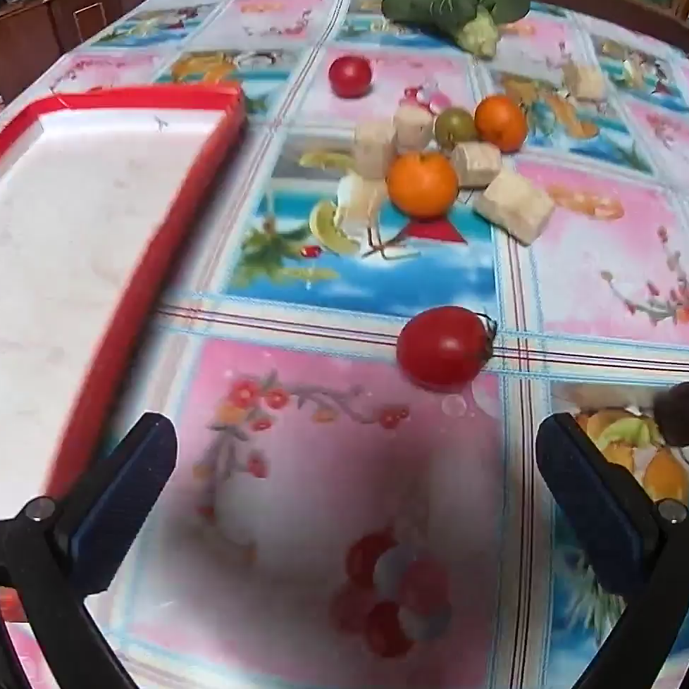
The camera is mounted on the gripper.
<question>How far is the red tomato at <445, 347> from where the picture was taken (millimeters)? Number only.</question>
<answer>145</answer>
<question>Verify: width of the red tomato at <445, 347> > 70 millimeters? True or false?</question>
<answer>false</answer>
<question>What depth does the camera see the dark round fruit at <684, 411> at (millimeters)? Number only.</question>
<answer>133</answer>
